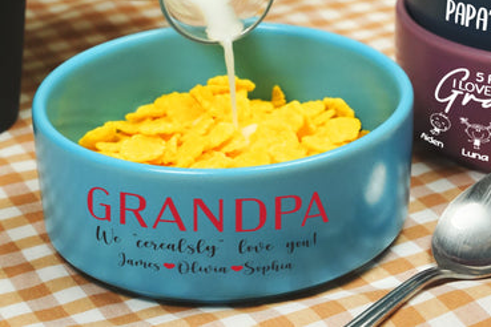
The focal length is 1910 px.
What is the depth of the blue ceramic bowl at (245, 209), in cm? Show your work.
Endpoints: (35, 157), (412, 157)
Real size ≈ 15.4 cm
Size in pixels = 412 - 35 = 377 px
Depth = focal length · real size / size in pixels = 1910 · 15.4 / 377 = 78.0 cm
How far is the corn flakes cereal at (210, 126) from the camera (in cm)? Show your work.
Endpoints: (85, 133), (366, 132)
Real size ≈ 12.4 cm
Size in pixels = √((366 - 85)² + (133 - 132)²) = 281 px
Depth = focal length · real size / size in pixels = 1910 · 12.4 / 281 = 84.3 cm
